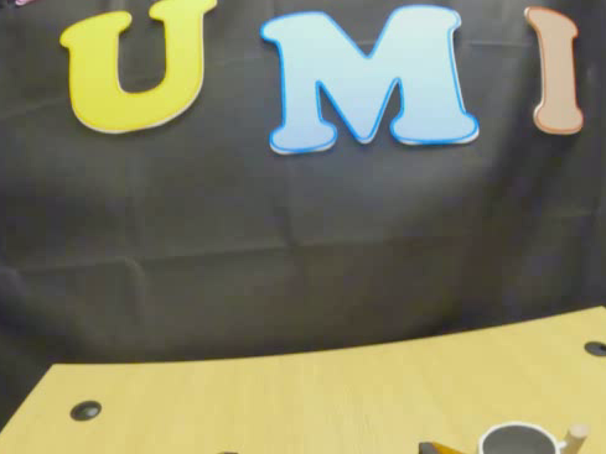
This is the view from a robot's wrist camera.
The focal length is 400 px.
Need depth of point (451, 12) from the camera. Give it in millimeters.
718 mm
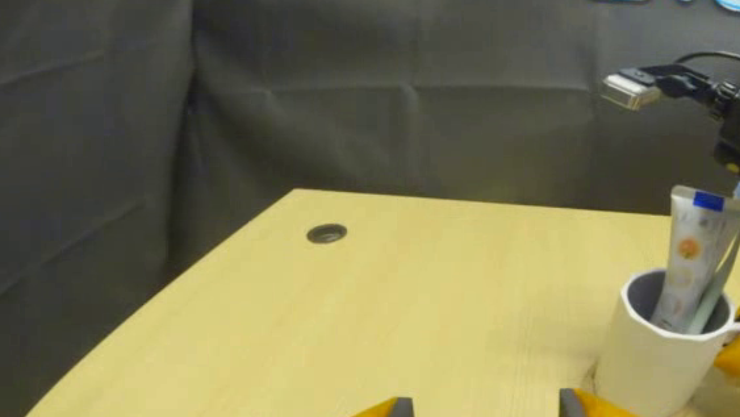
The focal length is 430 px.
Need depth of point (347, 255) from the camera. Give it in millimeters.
571 mm
